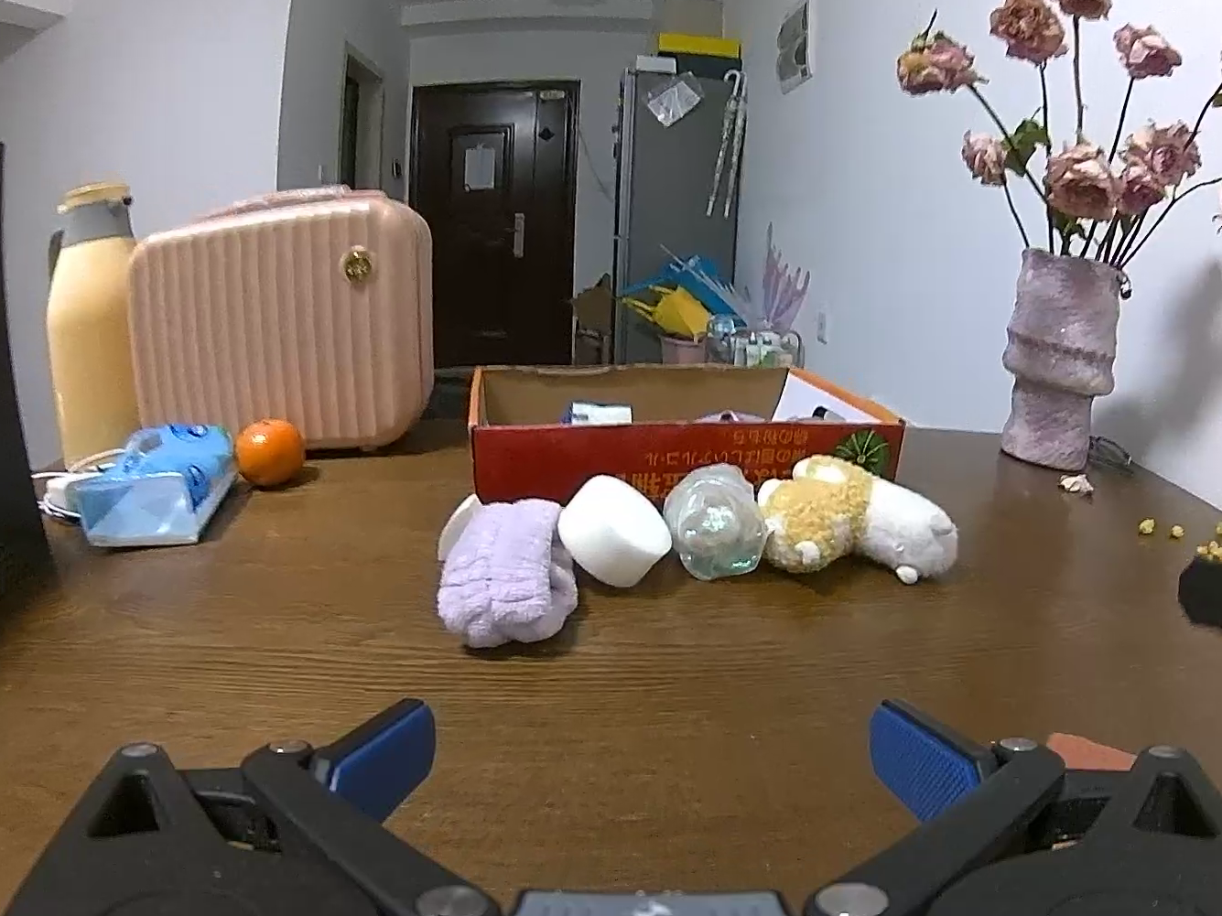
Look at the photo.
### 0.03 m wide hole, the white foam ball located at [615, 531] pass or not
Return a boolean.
false

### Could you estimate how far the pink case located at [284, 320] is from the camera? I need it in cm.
Maybe 53.1 cm.

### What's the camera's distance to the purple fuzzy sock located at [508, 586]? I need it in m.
The purple fuzzy sock located at [508, 586] sits about 0.319 m away.

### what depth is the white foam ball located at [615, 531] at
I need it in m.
0.371 m or so.

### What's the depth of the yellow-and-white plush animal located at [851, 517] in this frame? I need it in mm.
The yellow-and-white plush animal located at [851, 517] sits about 411 mm away.

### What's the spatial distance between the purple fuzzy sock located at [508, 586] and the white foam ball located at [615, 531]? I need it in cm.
~7.5 cm

